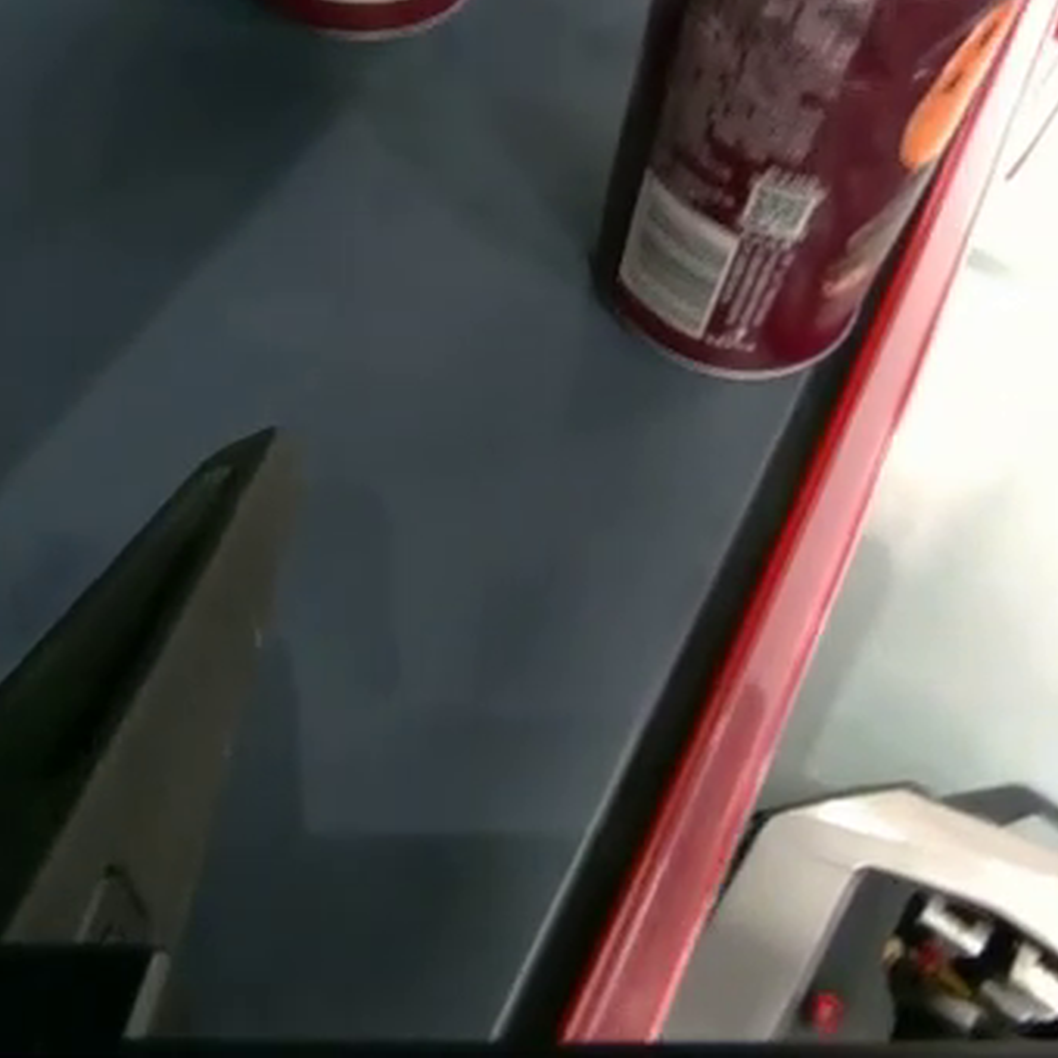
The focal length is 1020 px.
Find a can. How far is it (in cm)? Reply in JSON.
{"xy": [823, 35], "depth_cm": 16.2}
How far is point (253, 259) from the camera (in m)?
0.23
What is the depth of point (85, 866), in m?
0.07
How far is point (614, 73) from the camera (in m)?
0.27
